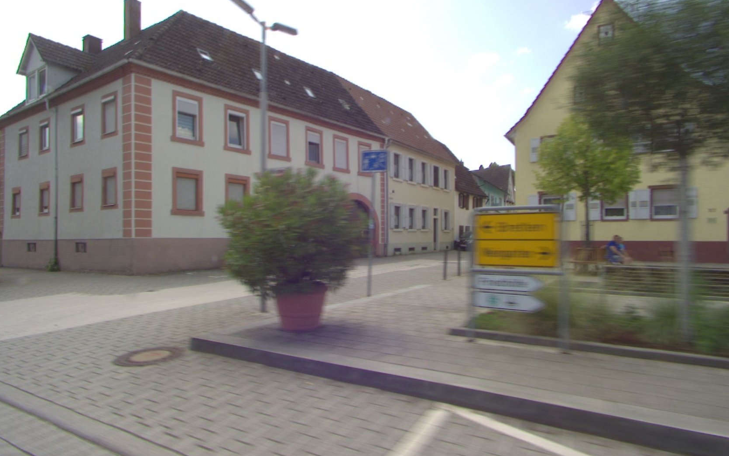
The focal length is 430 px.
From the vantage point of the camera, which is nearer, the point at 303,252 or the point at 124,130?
the point at 303,252

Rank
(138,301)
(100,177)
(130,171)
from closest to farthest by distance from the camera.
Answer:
(138,301)
(130,171)
(100,177)

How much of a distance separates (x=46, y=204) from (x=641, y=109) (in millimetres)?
22086

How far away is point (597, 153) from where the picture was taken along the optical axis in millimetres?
14379

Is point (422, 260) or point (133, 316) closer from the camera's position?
point (133, 316)

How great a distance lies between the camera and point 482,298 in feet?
16.5

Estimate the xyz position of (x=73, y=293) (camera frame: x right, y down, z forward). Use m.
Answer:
(-7.40, 1.60, 10.60)

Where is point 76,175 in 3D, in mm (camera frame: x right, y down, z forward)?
(-11789, -2053, 17054)

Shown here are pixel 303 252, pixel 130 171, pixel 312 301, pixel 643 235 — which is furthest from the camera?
pixel 643 235

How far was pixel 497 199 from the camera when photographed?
54.1 meters

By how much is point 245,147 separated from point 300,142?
10.4 feet

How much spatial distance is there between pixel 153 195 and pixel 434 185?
21201 millimetres

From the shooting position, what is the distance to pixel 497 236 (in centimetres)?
500

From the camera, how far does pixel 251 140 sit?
18489 millimetres

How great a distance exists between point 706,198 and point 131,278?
23957mm

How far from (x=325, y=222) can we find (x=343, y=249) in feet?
1.47

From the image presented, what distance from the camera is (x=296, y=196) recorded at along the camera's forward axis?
5.48 m

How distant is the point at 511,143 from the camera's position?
2566 centimetres

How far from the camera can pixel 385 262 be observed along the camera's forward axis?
21691mm

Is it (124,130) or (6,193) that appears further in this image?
(6,193)

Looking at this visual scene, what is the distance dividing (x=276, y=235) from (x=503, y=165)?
69905mm

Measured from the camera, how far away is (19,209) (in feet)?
67.6

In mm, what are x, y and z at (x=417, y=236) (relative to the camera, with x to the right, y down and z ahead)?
(3646, 590, 29677)
